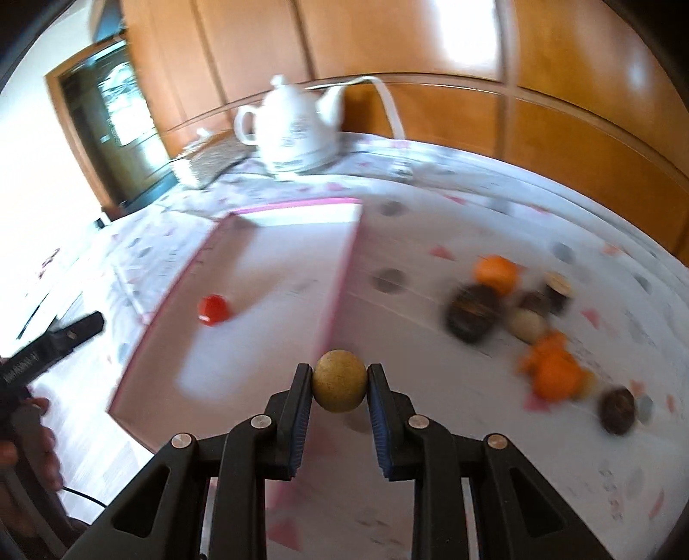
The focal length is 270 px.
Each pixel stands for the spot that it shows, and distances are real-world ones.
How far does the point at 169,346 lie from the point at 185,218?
318 mm

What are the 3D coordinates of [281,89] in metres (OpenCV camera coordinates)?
(-0.098, -0.363, 0.343)

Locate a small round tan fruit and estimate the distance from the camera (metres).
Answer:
(340, 381), 0.105 metres

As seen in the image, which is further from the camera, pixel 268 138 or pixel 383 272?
pixel 268 138

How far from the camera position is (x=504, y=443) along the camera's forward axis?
0.197ft

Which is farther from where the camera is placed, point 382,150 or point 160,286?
point 382,150

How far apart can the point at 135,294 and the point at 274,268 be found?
0.24 m

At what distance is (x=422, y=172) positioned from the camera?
1.203ft

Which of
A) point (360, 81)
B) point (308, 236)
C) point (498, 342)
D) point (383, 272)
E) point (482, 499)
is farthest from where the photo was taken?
point (360, 81)

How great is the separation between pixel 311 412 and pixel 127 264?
0.47 m

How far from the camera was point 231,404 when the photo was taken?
18.2 cm

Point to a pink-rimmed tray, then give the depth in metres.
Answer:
[332, 301], 0.193 metres

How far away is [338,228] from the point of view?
295 millimetres

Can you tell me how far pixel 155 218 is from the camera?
1.672 ft

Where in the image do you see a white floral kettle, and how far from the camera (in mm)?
[298, 129], 364 mm

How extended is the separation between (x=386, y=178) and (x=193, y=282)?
0.996 feet

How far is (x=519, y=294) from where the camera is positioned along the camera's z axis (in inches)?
8.06

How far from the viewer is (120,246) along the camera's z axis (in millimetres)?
462

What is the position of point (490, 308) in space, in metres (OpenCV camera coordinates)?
(0.113, 0.006, 0.174)

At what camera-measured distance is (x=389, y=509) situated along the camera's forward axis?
4.81 inches
